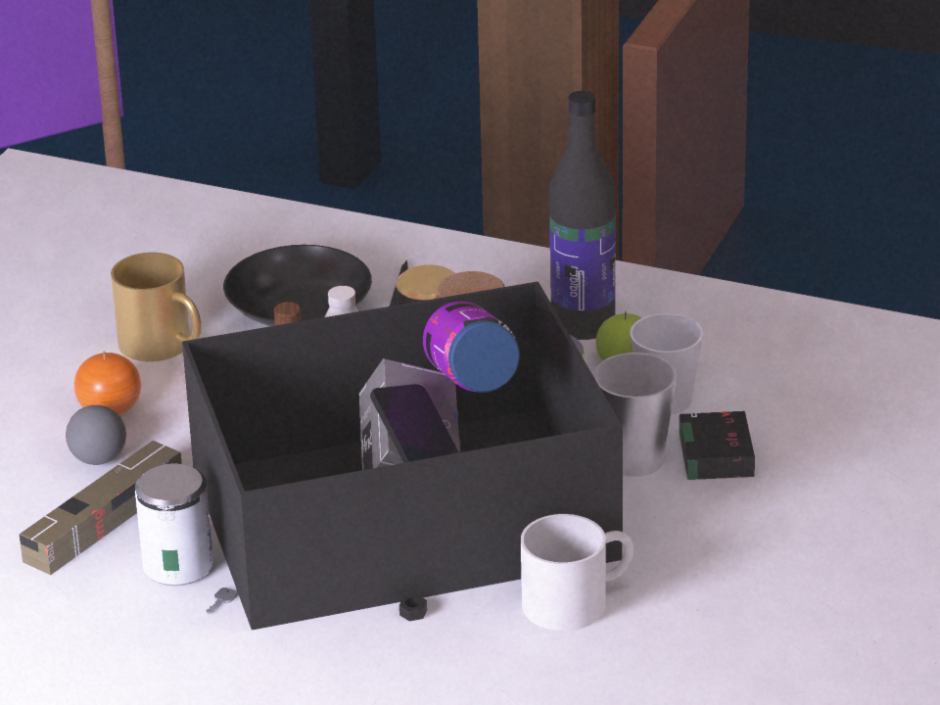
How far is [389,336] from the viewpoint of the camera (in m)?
3.414

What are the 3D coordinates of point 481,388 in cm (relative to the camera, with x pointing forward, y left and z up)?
(326.6, -1.2, -3.7)

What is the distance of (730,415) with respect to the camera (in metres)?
3.459

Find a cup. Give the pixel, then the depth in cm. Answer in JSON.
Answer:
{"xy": [639, 406], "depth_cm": 334.8}

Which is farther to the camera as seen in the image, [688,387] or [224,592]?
[688,387]

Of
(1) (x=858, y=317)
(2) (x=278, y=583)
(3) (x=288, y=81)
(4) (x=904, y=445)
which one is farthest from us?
(3) (x=288, y=81)

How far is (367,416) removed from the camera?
10.982ft

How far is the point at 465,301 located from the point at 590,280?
0.239 meters

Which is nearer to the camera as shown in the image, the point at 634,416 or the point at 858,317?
the point at 634,416

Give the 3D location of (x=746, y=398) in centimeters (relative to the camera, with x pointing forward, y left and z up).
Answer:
(353.7, -31.4, -5.2)

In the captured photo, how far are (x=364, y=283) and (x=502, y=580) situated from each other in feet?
1.913

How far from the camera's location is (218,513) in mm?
3293

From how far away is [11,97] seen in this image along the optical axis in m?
4.649

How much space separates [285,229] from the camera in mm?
3881

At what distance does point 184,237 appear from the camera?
3871 millimetres

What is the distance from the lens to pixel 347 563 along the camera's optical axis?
3.187 metres

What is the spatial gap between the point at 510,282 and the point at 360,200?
193.1 centimetres

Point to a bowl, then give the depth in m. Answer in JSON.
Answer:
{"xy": [294, 280], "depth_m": 3.764}

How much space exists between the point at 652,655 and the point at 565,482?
20.3cm
